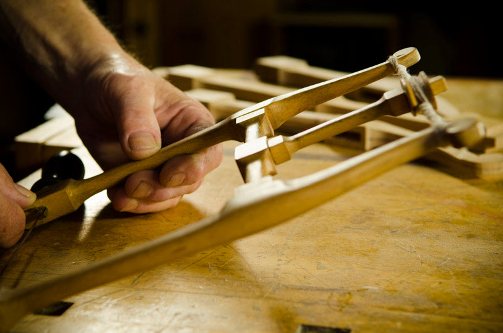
depth of the twisted cord
Options: 459 millimetres | 663 millimetres
-> 459 millimetres
How much depth separates the point at 131,185 from the point at 32,60?
Options: 239 millimetres | 149 millimetres
-> 149 millimetres
Find the distance between the point at 32,60 and the light-colored wood seen at 210,136.
Options: 253 millimetres | 169 millimetres
-> 253 millimetres
Find the distance between the light-colored wood seen at 210,136 and the camera.
Options: 54 millimetres | 115 millimetres | 247 millimetres | 529 millimetres
-> 529 millimetres
Report the depth value at the point at 251,271.
Options: 233 millimetres | 333 millimetres | 476 millimetres
-> 476 millimetres
How far is the point at 453,242 from where the picture was taken?
Options: 247 millimetres | 507 millimetres | 59 millimetres | 120 millimetres
-> 507 millimetres
How far apart are the twisted cord seen at 417,92 and the point at 453,242 in real space, point to point?
Options: 118 millimetres | 53 millimetres | 35 millimetres | 79 millimetres
-> 118 millimetres
